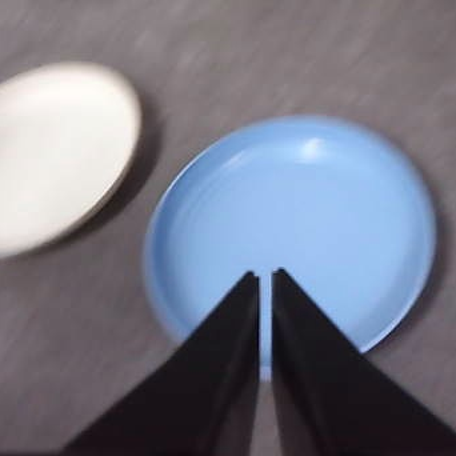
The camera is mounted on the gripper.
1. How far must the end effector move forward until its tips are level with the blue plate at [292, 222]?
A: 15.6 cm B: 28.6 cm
B
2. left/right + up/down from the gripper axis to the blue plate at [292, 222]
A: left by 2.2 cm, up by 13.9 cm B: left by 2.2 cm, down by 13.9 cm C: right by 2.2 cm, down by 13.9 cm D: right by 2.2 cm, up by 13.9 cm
C
